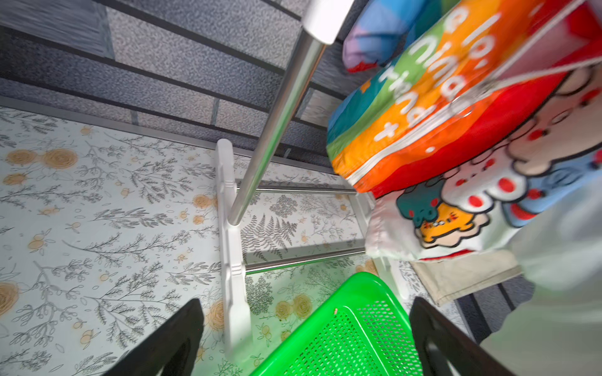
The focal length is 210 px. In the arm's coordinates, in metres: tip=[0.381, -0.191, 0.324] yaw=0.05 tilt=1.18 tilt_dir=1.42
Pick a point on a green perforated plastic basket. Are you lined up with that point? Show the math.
Green perforated plastic basket: at (354, 337)
Going straight down, the gripper lands at: (213, 346)
Gap right in the image ≈ 0.260 m
Gap up in the image ≈ 0.018 m
Image right, in the arm's axes = (cos(yaw), sin(yaw)) = (cos(0.05), sin(0.05)) = (0.999, 0.050)
Image up, in the arm's axes = (-sin(yaw), cos(yaw)) = (-0.050, 0.999)
Move = gap right × image right + gap up × image up = 0.260 × (0.999, 0.050) + 0.018 × (-0.050, 0.999) = (0.259, 0.031) m
New position = tip + move = (0.381, -0.191) + (0.259, 0.031) = (0.640, -0.160) m
Length of the move = √(0.259² + 0.031²) = 0.261 m
Lined up (within 0.02 m)? 0.261 ≥ 0.02, so no
